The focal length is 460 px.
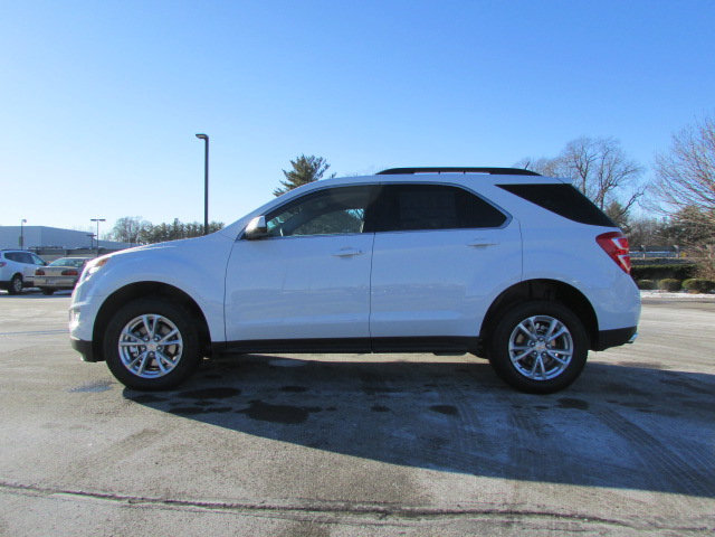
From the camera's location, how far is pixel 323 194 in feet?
14.5

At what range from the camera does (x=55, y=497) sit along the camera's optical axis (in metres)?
2.50

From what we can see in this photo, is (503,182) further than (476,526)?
Yes

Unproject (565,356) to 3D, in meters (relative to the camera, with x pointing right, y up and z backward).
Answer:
(1.86, -0.78, -4.14)

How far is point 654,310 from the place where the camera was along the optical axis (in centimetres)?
1294

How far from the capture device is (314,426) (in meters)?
3.47

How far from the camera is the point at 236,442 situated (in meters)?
3.21

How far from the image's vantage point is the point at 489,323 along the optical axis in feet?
14.0

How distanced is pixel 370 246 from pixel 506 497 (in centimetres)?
229

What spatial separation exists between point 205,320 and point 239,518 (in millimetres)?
2292

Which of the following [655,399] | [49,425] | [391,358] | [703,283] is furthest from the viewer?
[703,283]

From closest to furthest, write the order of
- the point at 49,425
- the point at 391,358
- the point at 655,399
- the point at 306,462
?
1. the point at 306,462
2. the point at 49,425
3. the point at 655,399
4. the point at 391,358

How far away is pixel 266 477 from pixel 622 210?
236 ft

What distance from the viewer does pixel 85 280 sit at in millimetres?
4312

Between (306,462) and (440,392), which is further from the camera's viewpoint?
(440,392)

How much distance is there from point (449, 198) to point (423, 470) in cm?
247

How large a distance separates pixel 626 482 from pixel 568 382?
61.0 inches

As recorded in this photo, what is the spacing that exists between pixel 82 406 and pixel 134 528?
215cm

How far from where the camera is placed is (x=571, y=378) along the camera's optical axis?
13.6 ft

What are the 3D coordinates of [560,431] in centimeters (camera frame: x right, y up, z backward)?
(148, -118, -337)

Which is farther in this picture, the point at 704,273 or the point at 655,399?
the point at 704,273

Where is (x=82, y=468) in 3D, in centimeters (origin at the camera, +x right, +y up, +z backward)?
(-169, -122, -284)

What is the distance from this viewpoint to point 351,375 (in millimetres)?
4949
